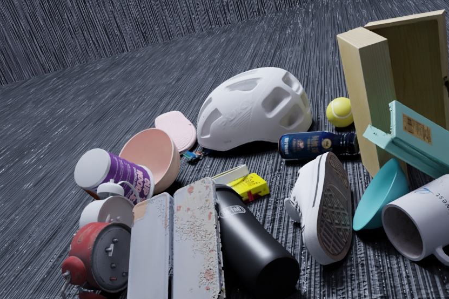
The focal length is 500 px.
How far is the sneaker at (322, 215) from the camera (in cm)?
77.6
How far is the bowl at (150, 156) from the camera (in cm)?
107.8
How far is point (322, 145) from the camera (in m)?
0.959
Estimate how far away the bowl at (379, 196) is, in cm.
73.2
